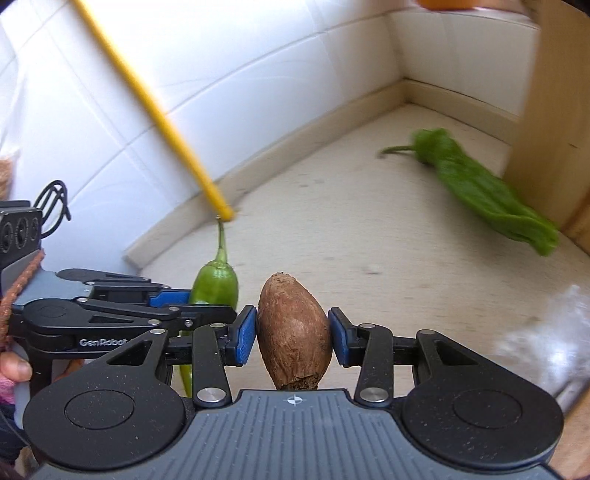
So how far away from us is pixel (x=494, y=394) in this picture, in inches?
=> Approximately 1.9 inches
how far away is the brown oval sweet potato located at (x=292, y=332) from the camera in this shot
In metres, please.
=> Approximately 0.109 metres
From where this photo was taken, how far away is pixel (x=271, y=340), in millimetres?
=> Approximately 112 millimetres
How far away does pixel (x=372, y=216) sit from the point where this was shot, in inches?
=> Approximately 11.5 inches
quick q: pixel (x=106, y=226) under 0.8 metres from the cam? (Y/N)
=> Y
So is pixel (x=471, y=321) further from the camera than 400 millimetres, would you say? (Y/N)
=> N
